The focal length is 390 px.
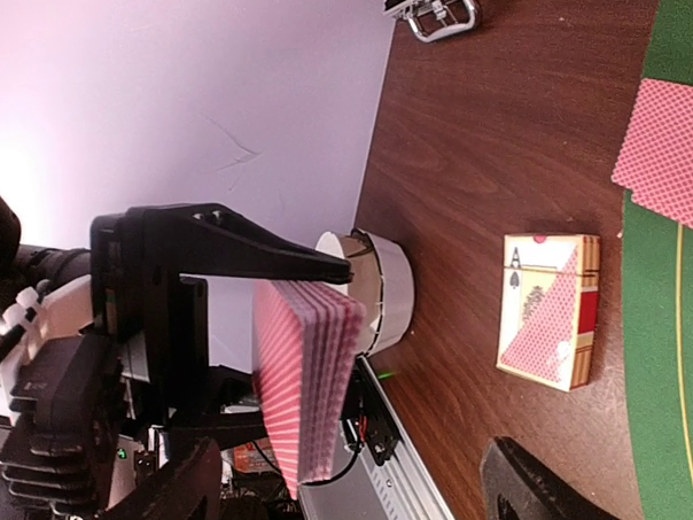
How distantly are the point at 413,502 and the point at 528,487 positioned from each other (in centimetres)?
37.0

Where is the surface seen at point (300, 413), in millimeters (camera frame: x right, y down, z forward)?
(-13, 45, 107)

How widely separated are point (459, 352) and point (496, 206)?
0.13 m

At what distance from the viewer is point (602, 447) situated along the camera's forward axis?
7.08 inches

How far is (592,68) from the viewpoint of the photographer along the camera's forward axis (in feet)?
0.62

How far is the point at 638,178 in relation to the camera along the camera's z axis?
16.1 cm

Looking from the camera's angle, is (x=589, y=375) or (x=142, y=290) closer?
(x=142, y=290)

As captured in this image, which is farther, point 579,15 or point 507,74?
point 507,74

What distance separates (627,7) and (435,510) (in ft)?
1.47

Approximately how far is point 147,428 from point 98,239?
86mm

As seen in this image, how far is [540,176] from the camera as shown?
23.9 cm

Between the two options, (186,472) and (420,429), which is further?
(420,429)

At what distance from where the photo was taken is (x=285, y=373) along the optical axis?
0.12 meters

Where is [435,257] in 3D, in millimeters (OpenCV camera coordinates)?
(84, -2, 361)

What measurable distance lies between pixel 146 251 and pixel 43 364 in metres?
0.06

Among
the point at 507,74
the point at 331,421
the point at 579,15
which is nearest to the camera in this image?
the point at 331,421

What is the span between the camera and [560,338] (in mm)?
200

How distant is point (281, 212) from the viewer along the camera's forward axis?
564 millimetres

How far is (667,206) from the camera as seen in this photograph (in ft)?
0.47

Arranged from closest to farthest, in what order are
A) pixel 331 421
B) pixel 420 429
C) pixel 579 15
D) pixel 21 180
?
pixel 331 421
pixel 579 15
pixel 420 429
pixel 21 180

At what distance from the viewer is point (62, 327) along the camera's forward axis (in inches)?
4.36

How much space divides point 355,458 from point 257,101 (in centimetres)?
49.9

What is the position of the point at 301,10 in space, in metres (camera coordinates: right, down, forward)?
(-0.059, -0.326, 0.436)
